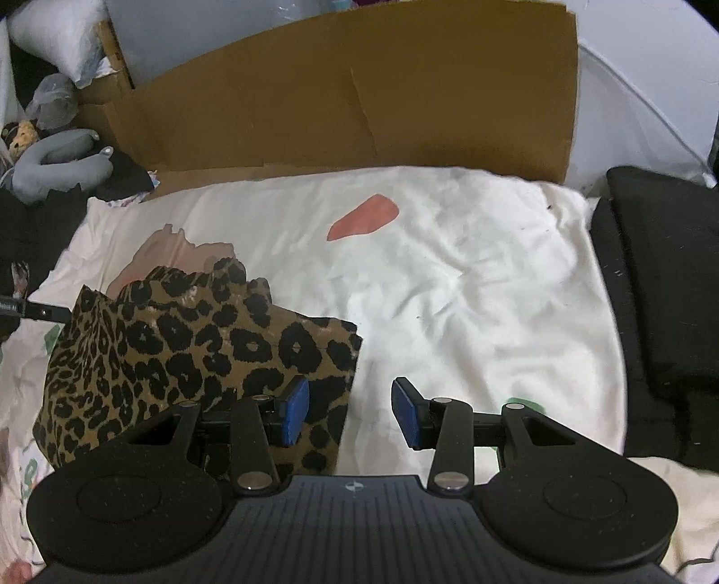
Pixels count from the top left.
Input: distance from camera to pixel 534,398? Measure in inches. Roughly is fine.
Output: 7 inches
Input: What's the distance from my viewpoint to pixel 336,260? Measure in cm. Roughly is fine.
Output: 29 centimeters
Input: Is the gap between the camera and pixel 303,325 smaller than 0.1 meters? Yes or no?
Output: no
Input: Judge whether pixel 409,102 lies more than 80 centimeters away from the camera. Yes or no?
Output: no
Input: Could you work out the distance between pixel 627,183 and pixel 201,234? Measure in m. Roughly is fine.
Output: 0.47 meters
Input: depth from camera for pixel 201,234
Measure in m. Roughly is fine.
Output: 0.36 meters
